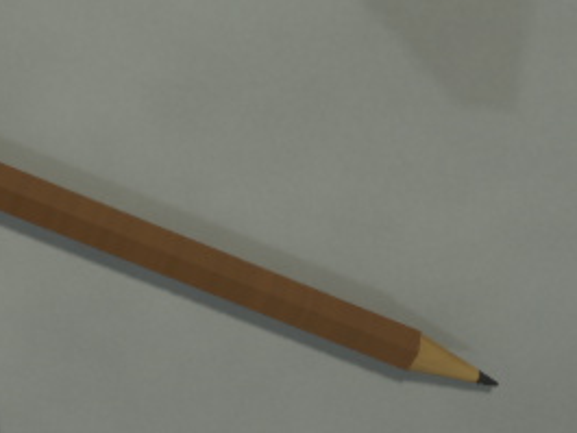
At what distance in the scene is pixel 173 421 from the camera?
14.8cm

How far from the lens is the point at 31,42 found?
0.12m

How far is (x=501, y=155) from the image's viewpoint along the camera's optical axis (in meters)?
0.13

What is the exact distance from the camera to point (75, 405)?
146 mm

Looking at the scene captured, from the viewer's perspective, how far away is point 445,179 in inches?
5.04

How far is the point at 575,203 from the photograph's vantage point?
0.13m

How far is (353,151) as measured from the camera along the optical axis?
0.412 ft

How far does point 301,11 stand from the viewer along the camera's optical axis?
0.12 m

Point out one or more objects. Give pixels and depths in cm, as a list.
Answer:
- pencil [133,240]: 12.4 cm

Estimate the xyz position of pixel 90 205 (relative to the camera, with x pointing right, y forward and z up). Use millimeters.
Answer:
(-30, 123, 2)
